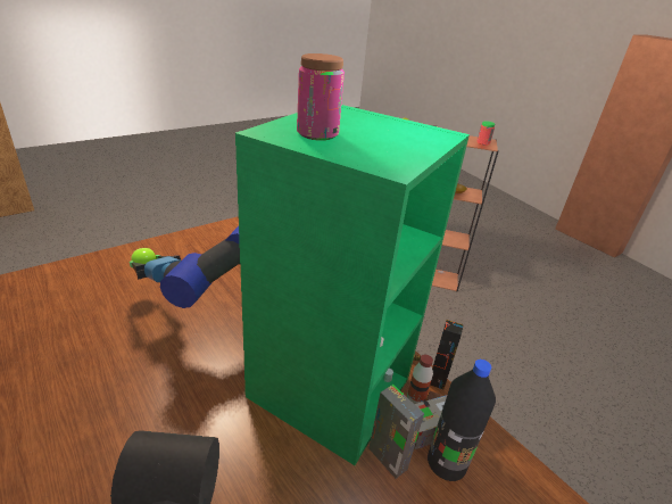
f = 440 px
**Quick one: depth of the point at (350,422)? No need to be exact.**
It's roughly 91 cm from the lens.

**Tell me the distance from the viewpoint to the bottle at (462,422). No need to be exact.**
Close to 86 cm.

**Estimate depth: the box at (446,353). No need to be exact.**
Roughly 111 cm.

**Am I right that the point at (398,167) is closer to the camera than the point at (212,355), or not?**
Yep.

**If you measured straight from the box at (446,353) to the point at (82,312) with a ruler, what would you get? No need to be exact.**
Estimated: 105 cm.

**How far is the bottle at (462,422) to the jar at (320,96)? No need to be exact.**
It comes to 66 cm.

